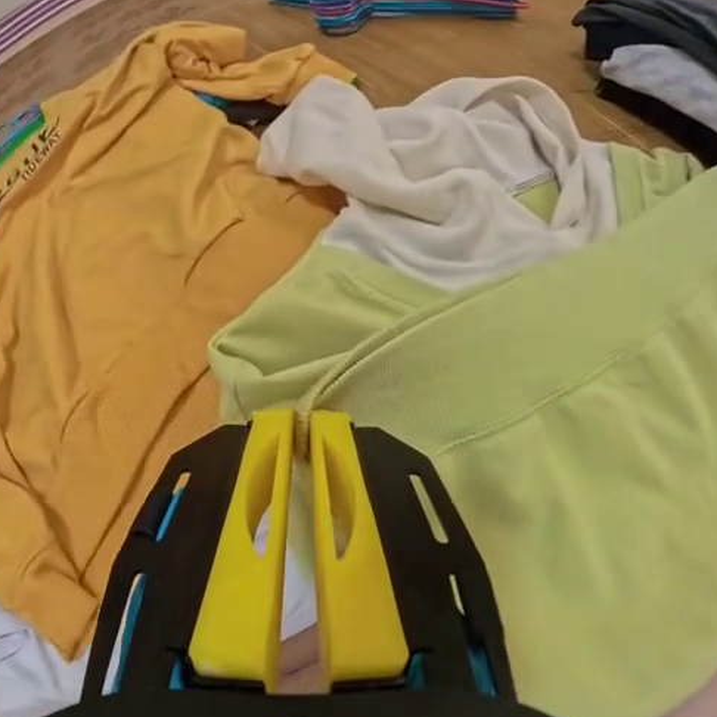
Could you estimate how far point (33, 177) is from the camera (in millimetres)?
377

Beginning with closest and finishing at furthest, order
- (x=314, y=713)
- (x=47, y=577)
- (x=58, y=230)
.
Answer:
(x=314, y=713), (x=47, y=577), (x=58, y=230)

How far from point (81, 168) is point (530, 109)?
0.481 meters

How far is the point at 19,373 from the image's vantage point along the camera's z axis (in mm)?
317

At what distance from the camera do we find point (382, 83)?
0.517 meters

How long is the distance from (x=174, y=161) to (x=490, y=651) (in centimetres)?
42.8

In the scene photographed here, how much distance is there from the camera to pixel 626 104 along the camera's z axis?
1.537 feet

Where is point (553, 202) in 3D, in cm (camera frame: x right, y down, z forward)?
(18.3, -14.8, 35.7)

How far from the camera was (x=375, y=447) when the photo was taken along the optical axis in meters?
0.106

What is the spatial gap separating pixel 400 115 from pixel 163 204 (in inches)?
9.28

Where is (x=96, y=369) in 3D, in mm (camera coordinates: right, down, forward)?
(-208, 4, 289)

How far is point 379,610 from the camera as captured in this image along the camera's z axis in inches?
2.55

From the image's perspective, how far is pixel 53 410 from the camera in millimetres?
267

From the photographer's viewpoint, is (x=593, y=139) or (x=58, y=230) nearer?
(x=58, y=230)

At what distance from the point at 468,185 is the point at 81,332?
357mm

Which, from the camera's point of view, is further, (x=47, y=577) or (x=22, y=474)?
(x=22, y=474)

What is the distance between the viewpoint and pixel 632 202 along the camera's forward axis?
0.346m

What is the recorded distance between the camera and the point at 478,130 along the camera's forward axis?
383 mm

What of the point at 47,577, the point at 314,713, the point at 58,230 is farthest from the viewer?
the point at 58,230

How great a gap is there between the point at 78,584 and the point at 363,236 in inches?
14.05

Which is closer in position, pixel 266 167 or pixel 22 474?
pixel 22 474

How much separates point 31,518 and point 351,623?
1.047ft

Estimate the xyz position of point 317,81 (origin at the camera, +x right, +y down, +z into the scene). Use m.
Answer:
(-0.034, -0.277, 0.367)
